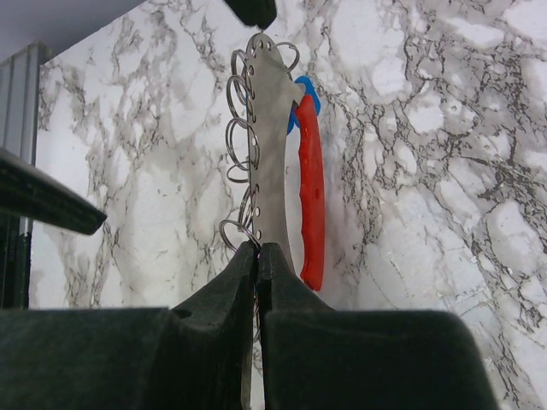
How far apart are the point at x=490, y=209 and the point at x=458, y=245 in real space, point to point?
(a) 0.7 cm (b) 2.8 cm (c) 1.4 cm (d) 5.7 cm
(b) 2.8 cm
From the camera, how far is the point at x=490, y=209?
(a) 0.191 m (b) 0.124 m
(a) 0.191 m
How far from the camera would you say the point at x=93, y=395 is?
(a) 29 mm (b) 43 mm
(a) 29 mm
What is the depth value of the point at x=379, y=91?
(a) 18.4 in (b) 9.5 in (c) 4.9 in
(b) 9.5 in
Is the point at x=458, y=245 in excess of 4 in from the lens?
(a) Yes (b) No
(a) Yes
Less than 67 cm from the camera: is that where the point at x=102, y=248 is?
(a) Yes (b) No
(a) Yes
